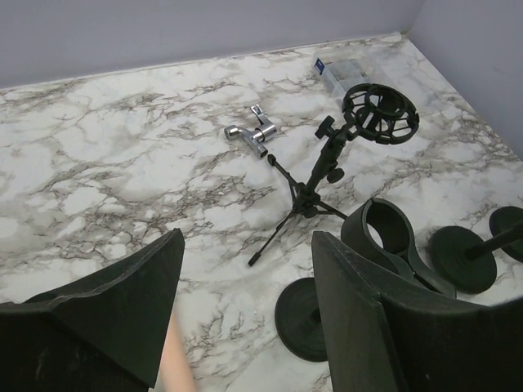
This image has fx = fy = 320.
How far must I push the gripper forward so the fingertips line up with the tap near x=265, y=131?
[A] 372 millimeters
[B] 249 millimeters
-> [A]
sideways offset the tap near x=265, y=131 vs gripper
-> Right by 11 millimeters.
